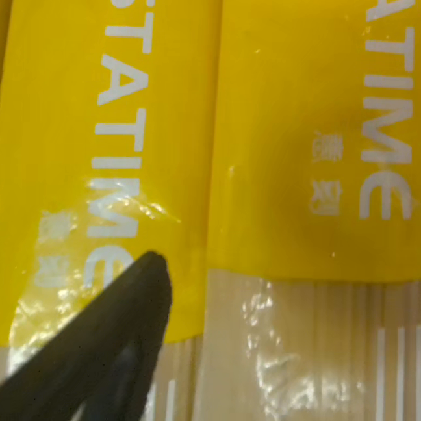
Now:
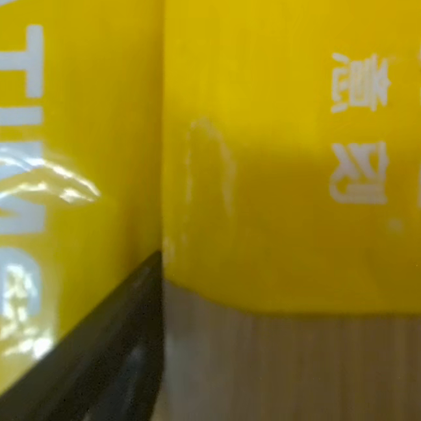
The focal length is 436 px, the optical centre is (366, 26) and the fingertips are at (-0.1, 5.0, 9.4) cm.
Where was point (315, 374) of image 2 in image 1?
[296, 317]
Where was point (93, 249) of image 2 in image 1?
[165, 248]
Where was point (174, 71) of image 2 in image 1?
[220, 138]
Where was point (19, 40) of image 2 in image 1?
[132, 117]
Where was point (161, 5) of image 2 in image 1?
[213, 96]
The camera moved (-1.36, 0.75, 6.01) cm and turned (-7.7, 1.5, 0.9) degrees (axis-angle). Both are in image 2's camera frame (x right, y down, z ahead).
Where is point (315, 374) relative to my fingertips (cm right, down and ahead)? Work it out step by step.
Same point in image 1: (296, 317)
Lens distortion: small
Corrected for the turn = (296, 317) rotated by (7.7, -1.5, -0.9) degrees = (294, 241)
Disparity in y = 241 − 374 = -133 px
Pixels from centre = 241 − 26 = 215 px
Depth = (focal length × move down − pixels from centre × move ahead) / disparity = (436 × 0.75 − 215 × 6.01) / (-133) = (327 − 1292.15) / (-133) = -965.15 / (-133) = 7.3 cm
Right of the camera ≈ -0.8 cm
Down from the camera ≈ 5.4 cm
Offset = (right, down, depth) − fingertips = (-0.8, 5.4, 7.3) − (-0.1, 5.0, 9.4) = (-0.7, 0.4, -2.1) cm
If I closed now, would that point be between the fingertips? yes
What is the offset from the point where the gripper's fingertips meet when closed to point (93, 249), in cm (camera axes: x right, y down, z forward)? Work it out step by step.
Same point in image 1: (165, 248)
Lens distortion: small
Corrected for the turn = (165, 248) rotated by (7.7, -1.5, -0.9) degrees = (166, 184)
Disparity in x = 166 − 93 = 73 px
Pixels from centre = 166 − 366 = -200 px
Depth = (focal length × move right − pixels from centre × move ahead) / disparity = (436 × (-1.36) − (-200) × 6.01) / 73 = (-592.96 − (-1202)) / 73 = 609.04 / 73 = 8.3 cm
Right of the camera ≈ -5.2 cm
Down from the camera ≈ 4.0 cm
Offset = (right, down, depth) − fingertips = (-5.2, 4.0, 8.3) − (-0.1, 5.0, 9.4) = (-5.1, -1.0, -1.1) cm
If I closed now, would that point be between the fingertips? no
